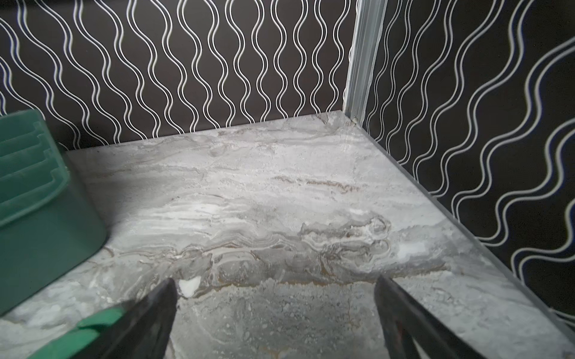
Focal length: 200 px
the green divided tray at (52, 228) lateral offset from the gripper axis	Left by 20 cm
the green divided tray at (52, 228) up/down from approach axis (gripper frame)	Down by 4 cm
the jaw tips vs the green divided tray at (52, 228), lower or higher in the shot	Lower
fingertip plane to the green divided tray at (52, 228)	8 cm
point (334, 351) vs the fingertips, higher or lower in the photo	Lower
